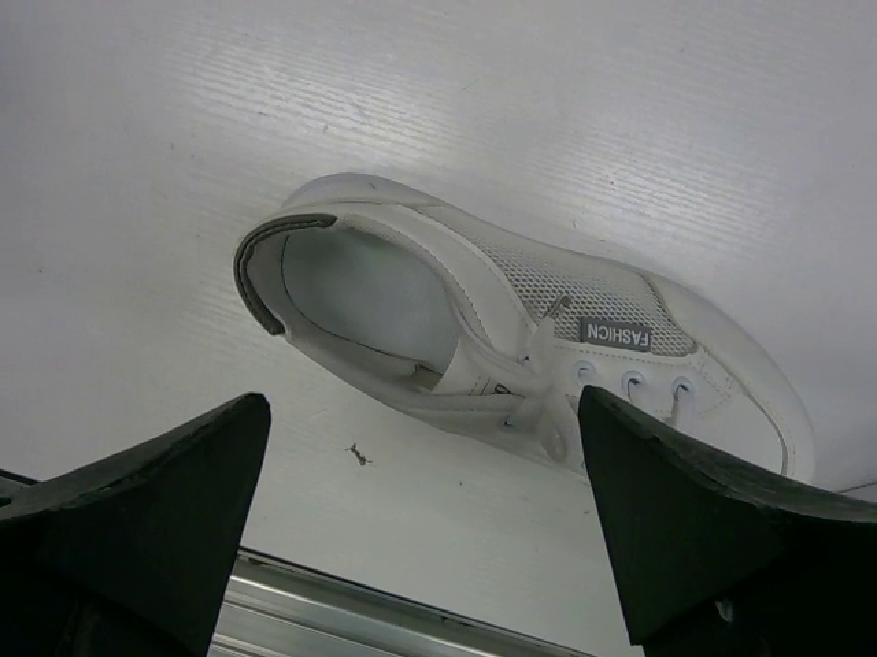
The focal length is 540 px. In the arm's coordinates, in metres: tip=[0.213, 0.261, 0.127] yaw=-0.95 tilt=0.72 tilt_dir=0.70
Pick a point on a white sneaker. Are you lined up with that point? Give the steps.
White sneaker: at (476, 327)
Going straight down, the gripper lands at: (431, 378)
Error right in the image ≈ 0.014 m
Error up in the image ≈ 0.017 m
Image right, in the arm's axes = (cos(yaw), sin(yaw)) = (cos(-0.95), sin(-0.95)) = (0.582, -0.813)
Image up, in the arm's axes = (-sin(yaw), cos(yaw)) = (0.813, 0.582)
Move = error right × image right + error up × image up = 0.014 × (0.582, -0.813) + 0.017 × (0.813, 0.582) = (0.022, -0.001) m
Goal = tip + move = (0.213, 0.261) + (0.022, -0.001) = (0.235, 0.260) m
Length of the move = √(0.022² + (-0.001)²) = 0.022 m
Lined up (within 0.02 m)? 0.022 ≥ 0.02, so no
